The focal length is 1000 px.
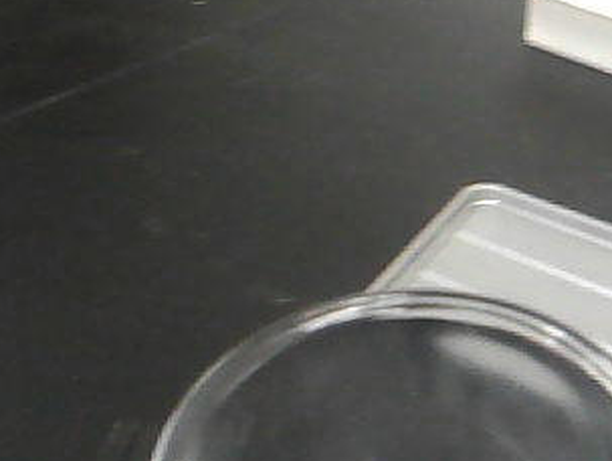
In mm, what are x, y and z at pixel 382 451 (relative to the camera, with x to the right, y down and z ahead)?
(9, 27, 121)

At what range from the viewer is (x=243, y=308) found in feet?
1.648

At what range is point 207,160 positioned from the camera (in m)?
0.617

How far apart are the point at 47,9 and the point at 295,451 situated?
2.407 ft

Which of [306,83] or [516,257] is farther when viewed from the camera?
[306,83]

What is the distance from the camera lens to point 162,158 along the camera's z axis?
0.618 m

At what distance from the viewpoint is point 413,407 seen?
12.0 cm

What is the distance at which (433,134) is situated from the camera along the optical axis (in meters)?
0.655

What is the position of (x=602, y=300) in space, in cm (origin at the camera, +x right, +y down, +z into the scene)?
(15.4, 3.7, 50.8)

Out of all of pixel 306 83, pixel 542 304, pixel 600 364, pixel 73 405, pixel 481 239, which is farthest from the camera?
pixel 306 83

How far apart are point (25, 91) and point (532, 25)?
374 millimetres

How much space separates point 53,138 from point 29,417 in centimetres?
23.6

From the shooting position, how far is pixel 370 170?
0.614 meters

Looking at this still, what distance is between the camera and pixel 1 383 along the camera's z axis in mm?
460

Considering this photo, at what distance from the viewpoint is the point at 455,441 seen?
120 millimetres

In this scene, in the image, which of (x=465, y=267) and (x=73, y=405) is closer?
(x=73, y=405)

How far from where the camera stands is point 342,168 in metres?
0.616

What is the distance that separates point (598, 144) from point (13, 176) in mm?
365

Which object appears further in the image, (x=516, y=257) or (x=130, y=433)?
(x=516, y=257)

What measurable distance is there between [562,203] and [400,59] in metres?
0.210

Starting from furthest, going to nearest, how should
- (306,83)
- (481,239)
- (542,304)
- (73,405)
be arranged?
(306,83) > (481,239) > (542,304) > (73,405)

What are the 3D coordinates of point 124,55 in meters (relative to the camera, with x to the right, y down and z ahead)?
(-0.128, -0.125, 0.734)

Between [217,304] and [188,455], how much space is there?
15.93 inches
